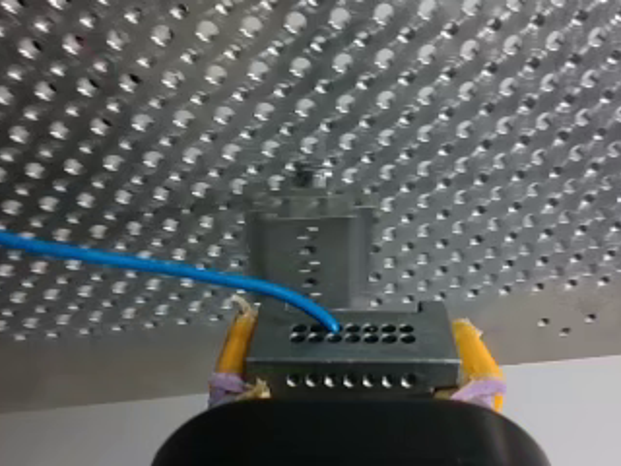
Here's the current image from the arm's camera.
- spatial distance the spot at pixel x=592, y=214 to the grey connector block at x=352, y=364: 25.7 centimetres
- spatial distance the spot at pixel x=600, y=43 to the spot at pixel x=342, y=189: 14.1 centimetres
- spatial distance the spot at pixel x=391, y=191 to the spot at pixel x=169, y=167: 11.5 centimetres
